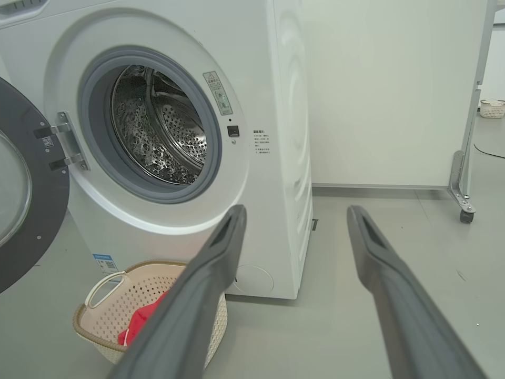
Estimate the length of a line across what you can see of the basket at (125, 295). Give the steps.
Physical size ≈ 22.9 cm
Edge pixels: (92, 343), (150, 261)
Size in pixels = √((150 − 92)² + (343 − 261)²) = 100 px
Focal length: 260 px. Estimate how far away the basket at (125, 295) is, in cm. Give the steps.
Distance from the camera = focal length × physical size / size in pixels = 260 × 22.9 / 100 = 59.5 cm
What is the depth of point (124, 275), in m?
0.641
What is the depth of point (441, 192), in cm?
119.8
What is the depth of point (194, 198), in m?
0.599
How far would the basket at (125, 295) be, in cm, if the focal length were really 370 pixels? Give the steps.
Distance from the camera = focal length × physical size / size in pixels = 370 × 22.9 / 100 = 84.7 cm
